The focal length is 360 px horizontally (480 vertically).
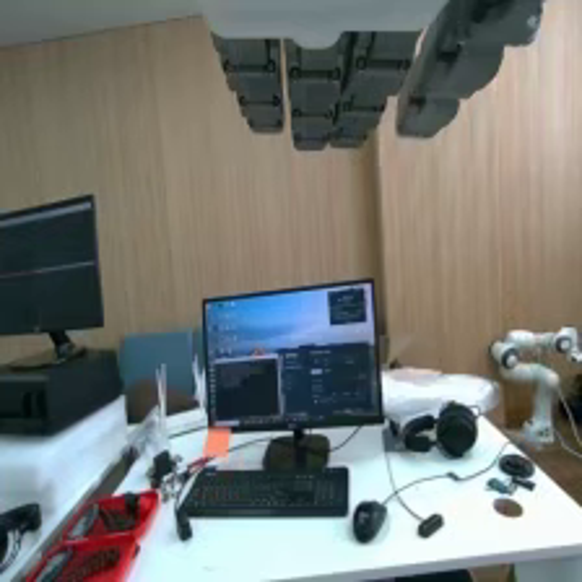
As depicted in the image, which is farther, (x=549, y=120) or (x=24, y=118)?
(x=24, y=118)

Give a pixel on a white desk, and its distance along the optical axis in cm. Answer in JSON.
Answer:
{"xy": [409, 549], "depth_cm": 75.0}

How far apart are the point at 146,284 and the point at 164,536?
7.490 feet

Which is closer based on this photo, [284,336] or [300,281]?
[284,336]

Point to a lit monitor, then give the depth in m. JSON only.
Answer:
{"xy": [292, 357], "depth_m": 1.100}

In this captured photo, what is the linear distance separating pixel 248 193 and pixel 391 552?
239.4cm

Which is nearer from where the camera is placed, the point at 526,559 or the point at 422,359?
the point at 526,559

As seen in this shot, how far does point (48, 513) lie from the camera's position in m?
1.00

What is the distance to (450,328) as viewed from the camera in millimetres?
2556

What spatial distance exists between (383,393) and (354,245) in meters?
1.79

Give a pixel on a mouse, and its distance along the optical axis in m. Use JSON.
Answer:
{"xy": [370, 520], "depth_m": 0.791}

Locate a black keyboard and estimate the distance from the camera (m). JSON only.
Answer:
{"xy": [266, 492], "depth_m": 0.956}

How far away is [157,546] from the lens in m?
0.85

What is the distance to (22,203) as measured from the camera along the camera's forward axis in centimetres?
289.1

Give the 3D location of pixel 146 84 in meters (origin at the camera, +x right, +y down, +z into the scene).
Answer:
(-1.186, -1.241, 2.833)

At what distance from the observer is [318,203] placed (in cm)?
282.0

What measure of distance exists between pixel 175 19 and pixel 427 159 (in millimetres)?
2086

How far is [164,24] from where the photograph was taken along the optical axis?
2792 mm

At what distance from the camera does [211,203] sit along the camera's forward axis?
2.87m

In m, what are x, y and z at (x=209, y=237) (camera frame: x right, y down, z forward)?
(-0.694, -0.318, 2.884)

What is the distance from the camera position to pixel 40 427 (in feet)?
3.49
